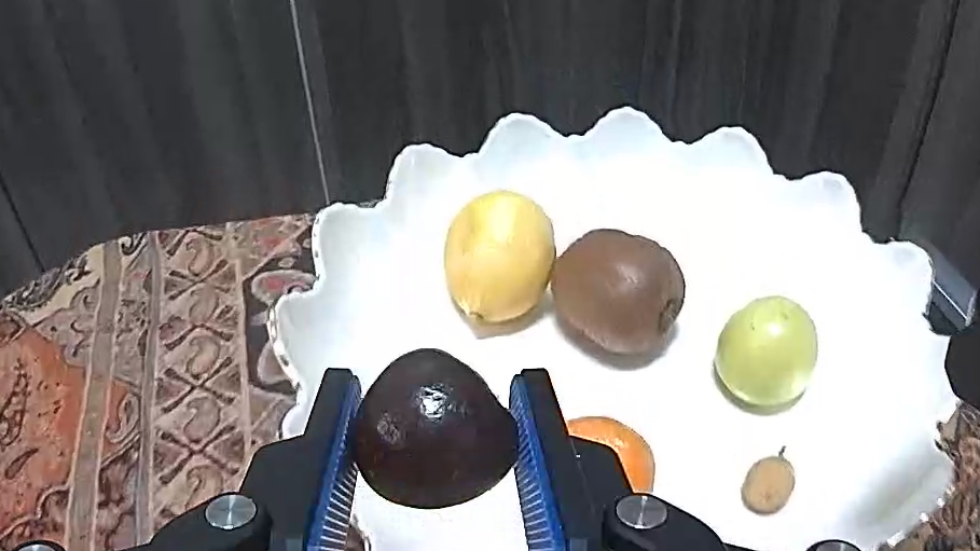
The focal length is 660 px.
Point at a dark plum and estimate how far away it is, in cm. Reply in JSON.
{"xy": [436, 441], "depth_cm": 10.0}
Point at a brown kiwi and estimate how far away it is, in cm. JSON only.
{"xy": [617, 291], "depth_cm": 27.4}
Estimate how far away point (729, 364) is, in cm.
25.9
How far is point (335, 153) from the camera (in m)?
0.76
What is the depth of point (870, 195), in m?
0.47
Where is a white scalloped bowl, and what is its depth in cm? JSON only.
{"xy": [853, 232], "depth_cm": 27.7}
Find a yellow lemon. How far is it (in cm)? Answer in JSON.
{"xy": [497, 256], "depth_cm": 29.6}
